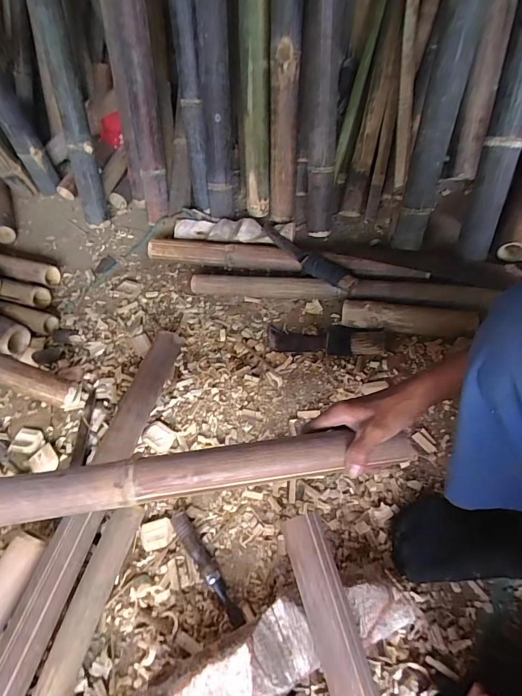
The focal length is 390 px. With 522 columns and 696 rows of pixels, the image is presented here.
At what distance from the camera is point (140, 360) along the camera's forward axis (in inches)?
31.18

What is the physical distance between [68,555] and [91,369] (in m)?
0.35

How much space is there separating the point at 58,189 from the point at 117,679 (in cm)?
113.6

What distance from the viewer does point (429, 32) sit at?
0.89 m

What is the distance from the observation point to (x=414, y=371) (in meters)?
0.72

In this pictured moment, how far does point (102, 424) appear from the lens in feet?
2.29

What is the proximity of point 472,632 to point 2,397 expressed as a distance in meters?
0.87

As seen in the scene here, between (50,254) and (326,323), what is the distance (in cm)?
75.3

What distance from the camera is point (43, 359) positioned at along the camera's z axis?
80.6 centimetres

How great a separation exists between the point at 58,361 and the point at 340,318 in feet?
1.95

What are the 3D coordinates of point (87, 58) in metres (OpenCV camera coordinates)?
(-0.536, -0.891, 1.187)

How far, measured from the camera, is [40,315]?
0.85 m

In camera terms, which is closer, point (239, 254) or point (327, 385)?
point (327, 385)

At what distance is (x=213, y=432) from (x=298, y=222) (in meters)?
0.58

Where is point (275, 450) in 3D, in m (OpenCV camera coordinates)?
(0.018, 0.125, 0.470)

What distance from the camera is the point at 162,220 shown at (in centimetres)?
98.3

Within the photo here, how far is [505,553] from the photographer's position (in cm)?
47.9

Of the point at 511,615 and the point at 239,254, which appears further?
the point at 239,254

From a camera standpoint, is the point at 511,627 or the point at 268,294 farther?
the point at 268,294

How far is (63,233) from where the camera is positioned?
1.07m

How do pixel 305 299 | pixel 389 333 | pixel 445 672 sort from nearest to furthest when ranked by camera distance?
pixel 445 672
pixel 389 333
pixel 305 299

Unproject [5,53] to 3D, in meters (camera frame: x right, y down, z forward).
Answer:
(-0.782, -0.901, 1.176)

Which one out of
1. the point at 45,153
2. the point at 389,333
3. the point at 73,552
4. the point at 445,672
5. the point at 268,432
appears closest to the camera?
the point at 445,672
